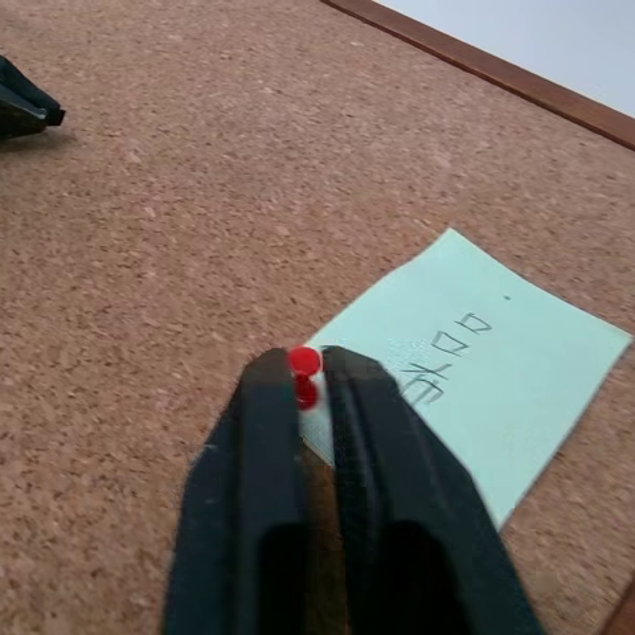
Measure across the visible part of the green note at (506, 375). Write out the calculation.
True size ≈ 5.3 cm
Edges: (396, 269), (567, 434)
Apparent size = √((567 - 396)² + (434 - 269)²) = 238 px
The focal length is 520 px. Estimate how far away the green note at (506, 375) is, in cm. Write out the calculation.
Distance from the camera = focal length · true size / apparent size = 520 · 5.3 / 238 = 11.6 cm
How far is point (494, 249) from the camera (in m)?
0.142
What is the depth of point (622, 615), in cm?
8.6
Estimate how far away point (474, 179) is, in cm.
16.2
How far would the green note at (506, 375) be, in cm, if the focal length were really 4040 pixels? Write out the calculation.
Distance from the camera = focal length · true size / apparent size = 4040 · 5.3 / 238 = 90.0 cm
